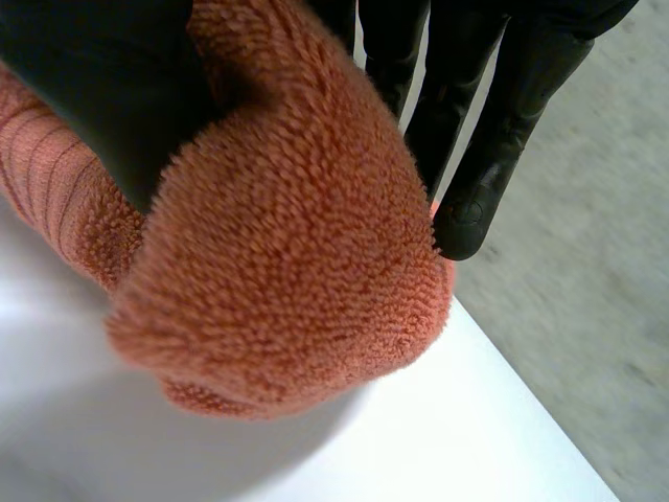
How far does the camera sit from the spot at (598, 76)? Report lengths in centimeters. 47.6
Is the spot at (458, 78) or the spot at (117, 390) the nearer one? spot at (458, 78)
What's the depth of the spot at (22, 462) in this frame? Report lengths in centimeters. 11.6
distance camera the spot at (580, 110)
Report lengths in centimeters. 48.4
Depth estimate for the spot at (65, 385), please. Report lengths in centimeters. 13.5
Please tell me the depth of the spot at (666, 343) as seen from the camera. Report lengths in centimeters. 44.5
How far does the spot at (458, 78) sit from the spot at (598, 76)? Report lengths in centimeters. 47.2
